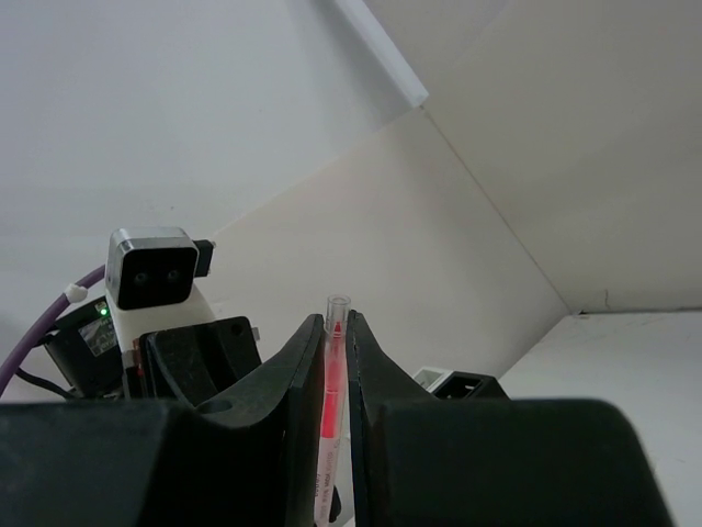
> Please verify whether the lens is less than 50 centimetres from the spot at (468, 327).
No
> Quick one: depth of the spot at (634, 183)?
65.2 centimetres
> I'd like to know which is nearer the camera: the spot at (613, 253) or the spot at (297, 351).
The spot at (297, 351)
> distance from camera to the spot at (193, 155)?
82.4 centimetres
